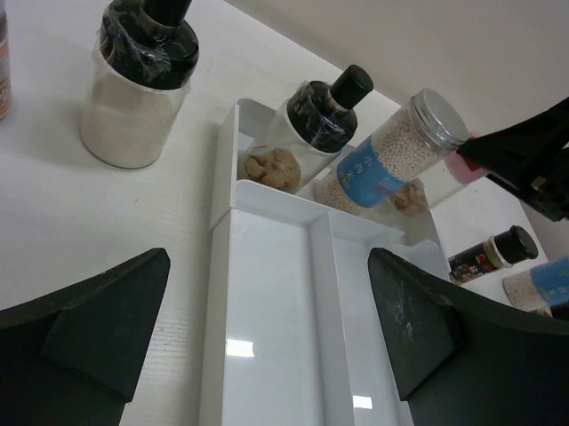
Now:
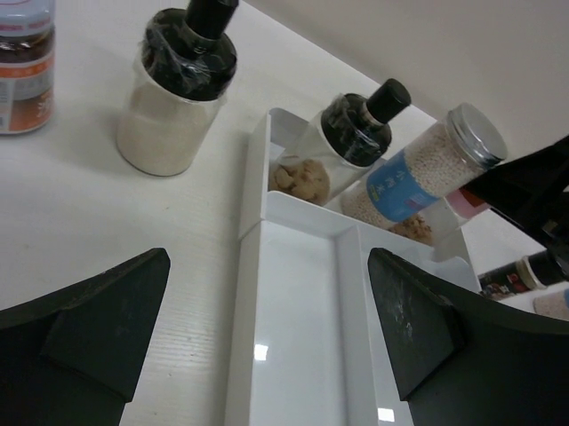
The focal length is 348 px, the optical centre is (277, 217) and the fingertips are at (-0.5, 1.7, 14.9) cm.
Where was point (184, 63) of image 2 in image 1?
[144, 51]
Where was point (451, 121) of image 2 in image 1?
[414, 106]
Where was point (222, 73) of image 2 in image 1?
[184, 60]
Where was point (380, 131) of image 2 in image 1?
[345, 117]
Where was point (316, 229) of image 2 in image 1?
[288, 217]
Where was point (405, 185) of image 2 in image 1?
[373, 171]
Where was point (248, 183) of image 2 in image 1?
[218, 174]
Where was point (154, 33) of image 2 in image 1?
[111, 20]
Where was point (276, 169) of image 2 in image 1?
[247, 159]
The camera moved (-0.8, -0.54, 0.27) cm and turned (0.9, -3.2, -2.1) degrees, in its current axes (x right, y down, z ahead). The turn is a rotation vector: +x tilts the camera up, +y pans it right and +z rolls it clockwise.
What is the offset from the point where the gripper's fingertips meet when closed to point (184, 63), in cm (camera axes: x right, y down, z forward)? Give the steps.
Match in image 1: (144, 51)
Lens distortion: small, but the parallax is too slight for a reliable depth
Estimated depth ≈ 19.9 cm
Right of the camera = (x - centre x) × depth / focal length = (184 - 277) × 19.9 / 348 = -5.3 cm
Down from the camera = (y - centre y) × depth / focal length = (63 - 217) × 19.9 / 348 = -8.8 cm
Offset = (right, down, depth) - fingertips = (-5.3, -8.8, 19.9) - (-0.5, 1.7, 14.9) = (-4.8, -10.5, 5.0) cm
Would the fingertips close on that exact spot? no
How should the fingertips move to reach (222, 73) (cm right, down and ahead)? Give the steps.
Match in image 1: (184, 60)
Lens distortion: small, but the parallax is too slight for a reliable depth
Estimated depth ≈ 21.3 cm
Right of the camera = (x - centre x) × depth / focal length = (222 - 277) × 21.3 / 348 = -3.4 cm
Down from the camera = (y - centre y) × depth / focal length = (73 - 217) × 21.3 / 348 = -8.8 cm
Offset = (right, down, depth) - fingertips = (-3.4, -8.8, 21.3) - (-0.5, 1.7, 14.9) = (-2.9, -10.5, 6.4) cm
Would the fingertips close on that exact spot? no
